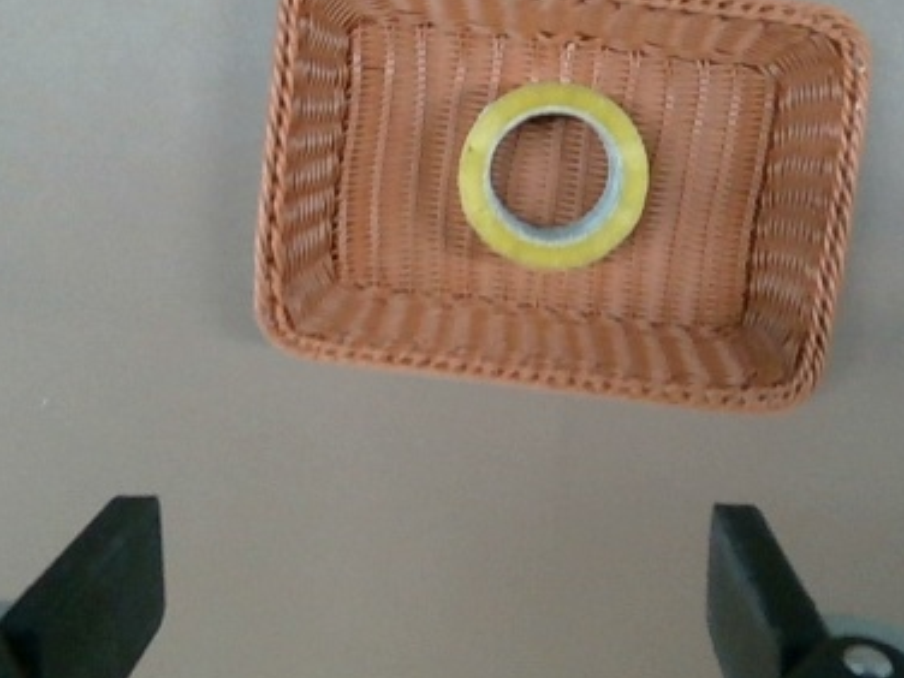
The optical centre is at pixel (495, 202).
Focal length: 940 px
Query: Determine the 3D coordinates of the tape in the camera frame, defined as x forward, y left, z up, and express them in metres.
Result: (0.561, -0.039, -0.026)
